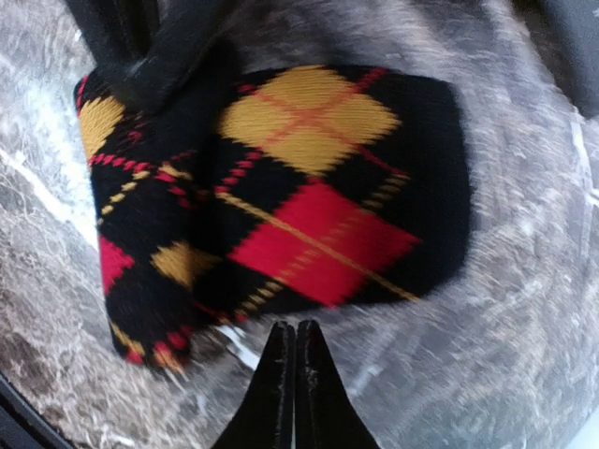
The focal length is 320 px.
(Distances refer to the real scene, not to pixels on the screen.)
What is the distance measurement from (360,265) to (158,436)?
0.108 metres

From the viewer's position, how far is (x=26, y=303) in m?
0.087

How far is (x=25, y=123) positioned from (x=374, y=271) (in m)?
0.125

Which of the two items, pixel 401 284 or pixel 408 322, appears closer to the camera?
pixel 401 284

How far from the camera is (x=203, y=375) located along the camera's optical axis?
107 mm

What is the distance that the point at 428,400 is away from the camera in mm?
140

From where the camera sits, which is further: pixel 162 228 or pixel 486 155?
pixel 486 155

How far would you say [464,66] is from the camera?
115 millimetres

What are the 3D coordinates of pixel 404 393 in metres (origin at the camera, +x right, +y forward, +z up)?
(0.055, 0.134, -0.081)

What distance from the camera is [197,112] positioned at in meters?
0.077

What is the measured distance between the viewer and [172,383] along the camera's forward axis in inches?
4.12

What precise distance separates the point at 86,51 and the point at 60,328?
3.79 inches

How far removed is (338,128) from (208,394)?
0.346 ft

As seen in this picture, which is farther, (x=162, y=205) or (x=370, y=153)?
(x=370, y=153)

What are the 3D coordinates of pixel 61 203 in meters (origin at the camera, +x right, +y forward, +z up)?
(-0.075, 0.086, 0.007)

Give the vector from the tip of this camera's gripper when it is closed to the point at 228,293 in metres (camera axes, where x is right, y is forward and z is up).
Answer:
(-0.020, 0.014, 0.009)

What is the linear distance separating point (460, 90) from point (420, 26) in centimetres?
3.2

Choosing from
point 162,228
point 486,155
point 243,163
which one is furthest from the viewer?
point 486,155

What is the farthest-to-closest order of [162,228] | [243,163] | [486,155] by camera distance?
[486,155], [243,163], [162,228]

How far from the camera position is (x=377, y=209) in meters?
0.092

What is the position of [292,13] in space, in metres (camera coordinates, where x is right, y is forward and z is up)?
(0.001, 0.095, 0.074)

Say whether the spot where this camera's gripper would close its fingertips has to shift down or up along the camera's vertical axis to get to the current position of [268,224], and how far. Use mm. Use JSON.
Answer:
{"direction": "up", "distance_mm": 30}

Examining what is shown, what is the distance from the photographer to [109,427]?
0.330 feet

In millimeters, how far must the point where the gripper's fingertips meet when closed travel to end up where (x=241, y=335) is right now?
35

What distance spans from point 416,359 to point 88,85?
0.165 metres

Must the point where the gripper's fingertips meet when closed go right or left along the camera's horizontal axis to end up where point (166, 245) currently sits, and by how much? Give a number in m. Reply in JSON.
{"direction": "left", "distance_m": 0.028}

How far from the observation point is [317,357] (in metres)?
0.061
